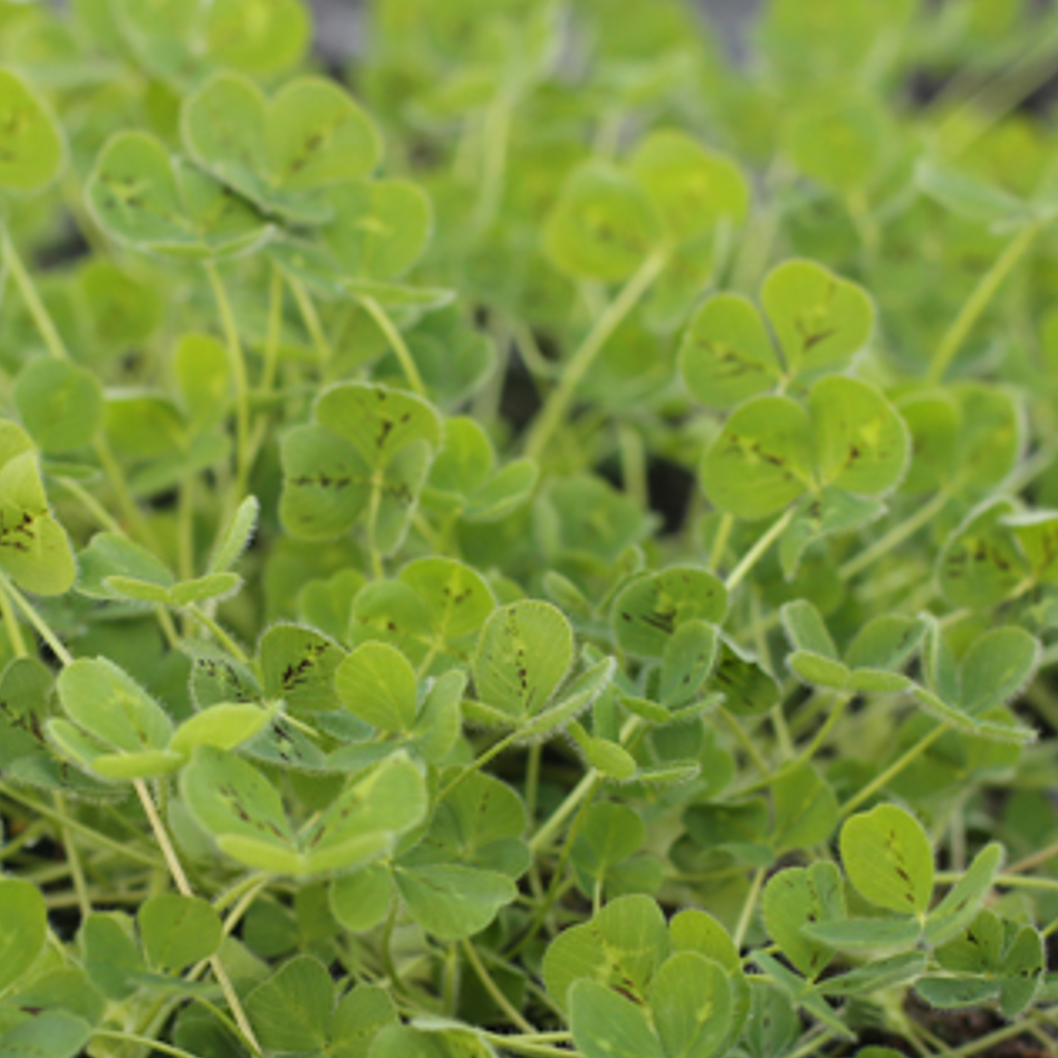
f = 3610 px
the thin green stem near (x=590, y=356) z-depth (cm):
45
